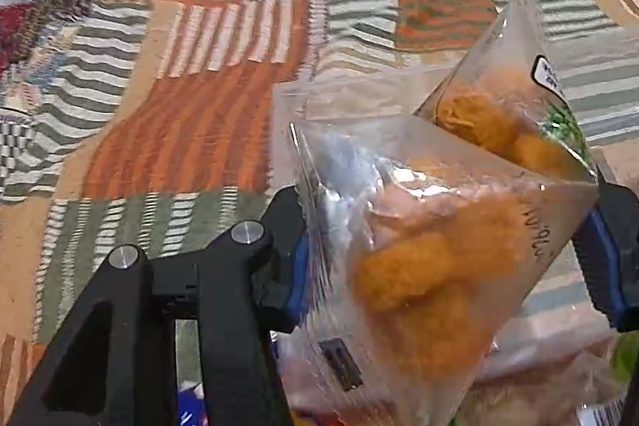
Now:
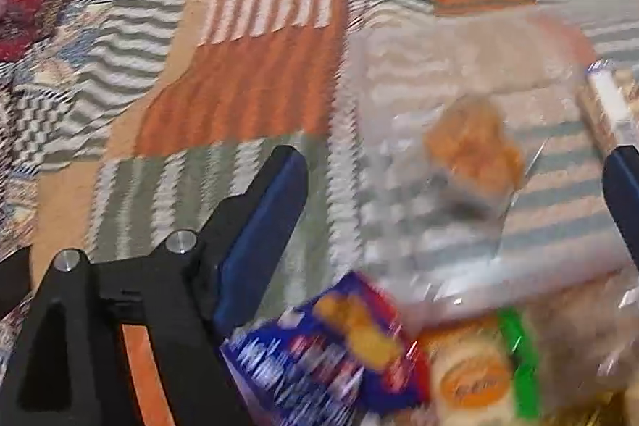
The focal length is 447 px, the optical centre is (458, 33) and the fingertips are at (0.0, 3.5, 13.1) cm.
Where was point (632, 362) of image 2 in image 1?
out of view
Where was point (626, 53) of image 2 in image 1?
[601, 97]
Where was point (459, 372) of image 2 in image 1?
out of view
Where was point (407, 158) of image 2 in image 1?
[342, 216]
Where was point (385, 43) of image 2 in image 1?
[333, 89]
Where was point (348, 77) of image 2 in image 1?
[295, 123]
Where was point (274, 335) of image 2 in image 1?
[187, 406]
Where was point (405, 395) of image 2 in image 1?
out of view
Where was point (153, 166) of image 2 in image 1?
[98, 209]
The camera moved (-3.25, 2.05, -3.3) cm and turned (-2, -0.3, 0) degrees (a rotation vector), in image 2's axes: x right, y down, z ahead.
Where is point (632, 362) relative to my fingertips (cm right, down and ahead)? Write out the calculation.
In image 1: out of view, so can't triangulate
Depth by eye ≈ 13.6 cm
Right of the camera ≈ 7.2 cm
Down from the camera ≈ 13.6 cm
Offset = (right, down, depth) − fingertips = (7.2, 13.6, 13.6) − (0.0, 3.5, 13.1) = (7.2, 10.1, 0.5) cm
Between the fingers? no
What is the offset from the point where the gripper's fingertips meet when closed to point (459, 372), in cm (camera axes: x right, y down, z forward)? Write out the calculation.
In image 1: out of view, so can't triangulate
Depth by eye ≈ 15.4 cm
Right of the camera ≈ 0.1 cm
Down from the camera ≈ 14.8 cm
Offset = (right, down, depth) − fingertips = (0.1, 14.8, 15.4) − (0.0, 3.5, 13.1) = (0.1, 11.3, 2.3) cm
Between the fingers? no
